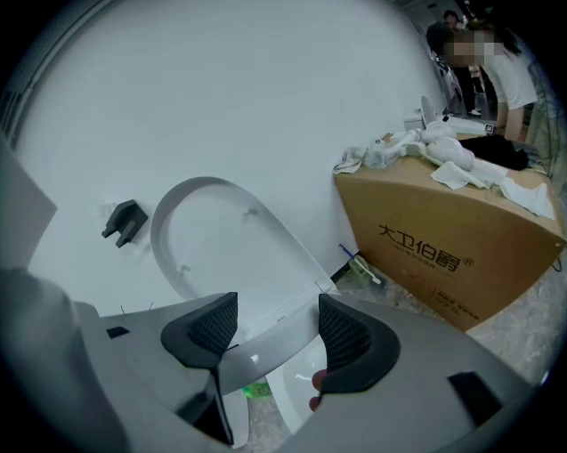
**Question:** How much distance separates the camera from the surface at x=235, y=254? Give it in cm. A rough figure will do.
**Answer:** 36 centimetres

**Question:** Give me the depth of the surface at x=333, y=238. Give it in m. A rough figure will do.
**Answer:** 0.73 metres

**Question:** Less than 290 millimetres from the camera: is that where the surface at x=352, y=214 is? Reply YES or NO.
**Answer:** NO

